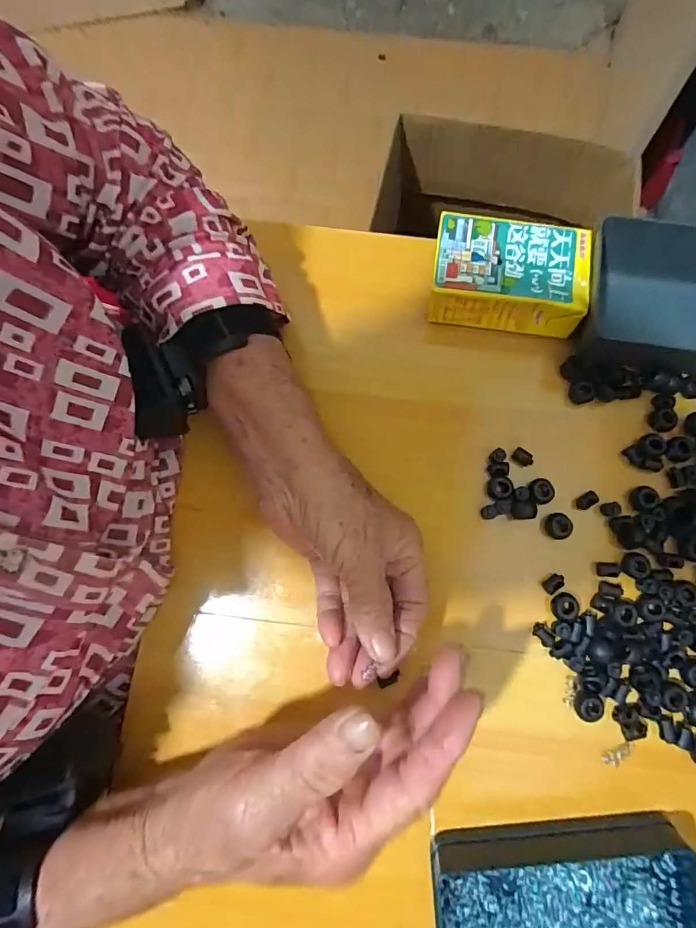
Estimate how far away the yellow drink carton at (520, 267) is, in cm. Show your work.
Edge pixels: (433, 267), (590, 286)
Physical span ~ 11.4 cm
Span in pixels = sqrt((590 - 433)**2 + (286 - 267)**2) = 158 px
Focal length ~ 450 px
Depth = focal length * physical span / span in pixels = 450 * 11.4 / 158 = 32.5 cm
